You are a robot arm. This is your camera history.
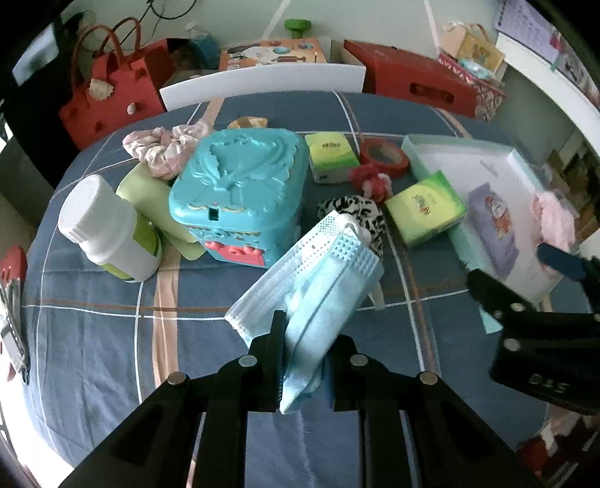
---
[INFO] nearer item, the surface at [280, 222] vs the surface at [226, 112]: the surface at [280, 222]
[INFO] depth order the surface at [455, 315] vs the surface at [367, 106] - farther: the surface at [367, 106]
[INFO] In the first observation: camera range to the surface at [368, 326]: 0.167m
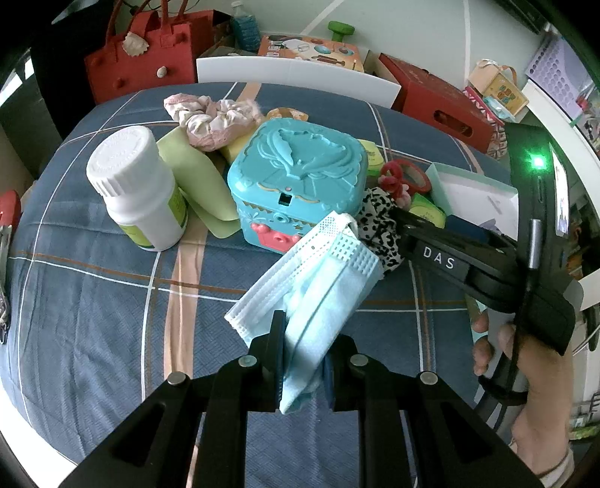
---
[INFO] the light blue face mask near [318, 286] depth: 0.093m
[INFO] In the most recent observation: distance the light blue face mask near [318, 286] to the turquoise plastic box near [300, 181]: 0.062m
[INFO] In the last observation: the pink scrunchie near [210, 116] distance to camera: 0.174m
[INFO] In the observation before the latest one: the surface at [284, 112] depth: 0.286m
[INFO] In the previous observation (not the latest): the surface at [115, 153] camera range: 0.262m
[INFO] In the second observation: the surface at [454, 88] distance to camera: 0.471m
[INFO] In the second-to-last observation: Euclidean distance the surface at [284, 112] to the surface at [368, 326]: 0.300m
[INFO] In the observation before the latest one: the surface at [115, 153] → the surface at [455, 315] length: 0.506m
